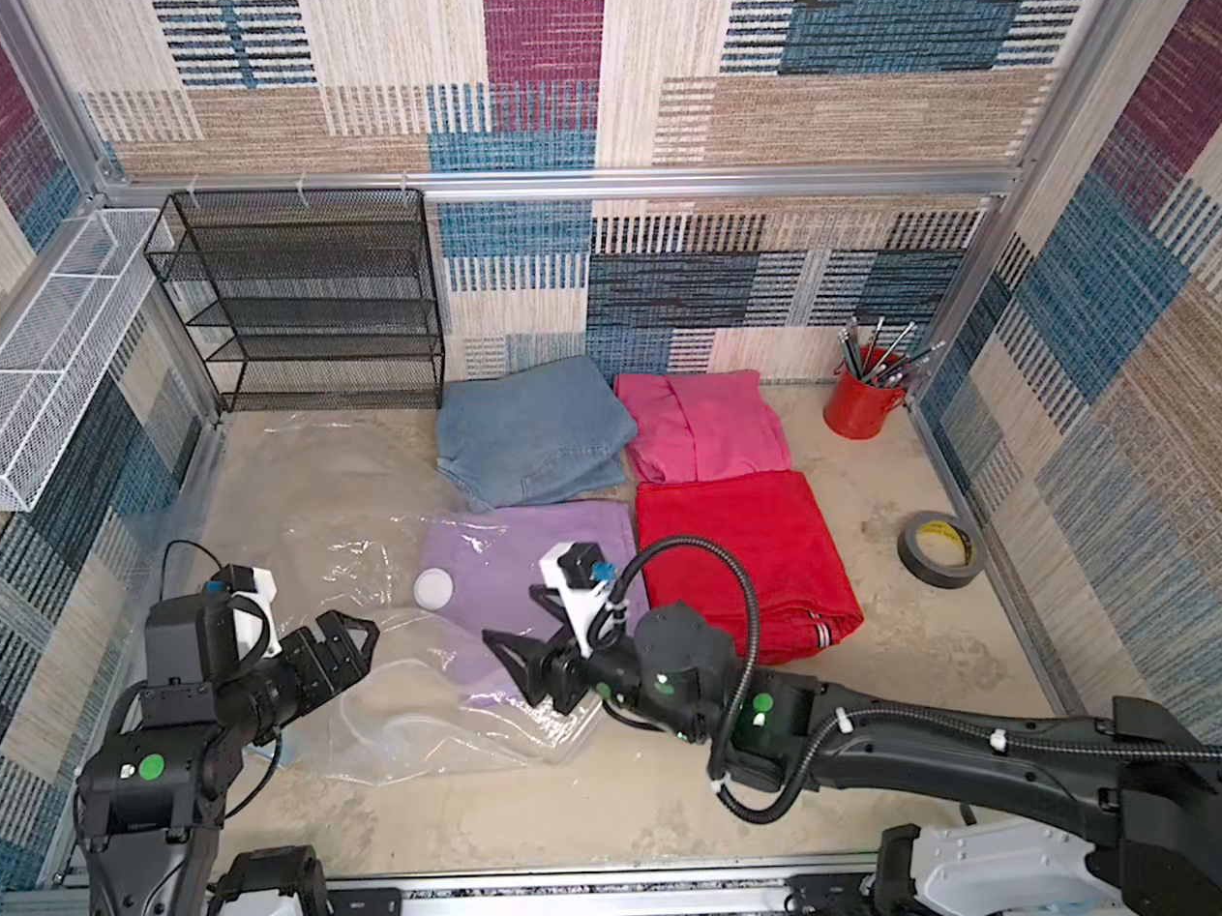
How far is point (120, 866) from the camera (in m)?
0.441
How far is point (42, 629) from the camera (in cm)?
84.0
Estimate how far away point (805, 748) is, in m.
0.529
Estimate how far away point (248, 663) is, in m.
0.598
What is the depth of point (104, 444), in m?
0.969
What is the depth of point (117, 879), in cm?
43.6
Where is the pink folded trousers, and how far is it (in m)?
(687, 428), 1.097 m
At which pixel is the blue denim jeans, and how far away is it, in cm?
(555, 430), 111.6 cm
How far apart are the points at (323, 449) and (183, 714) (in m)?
0.706
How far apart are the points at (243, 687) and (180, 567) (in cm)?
54.0
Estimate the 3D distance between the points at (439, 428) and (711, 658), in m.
0.689
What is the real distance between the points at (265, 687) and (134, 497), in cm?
58.5
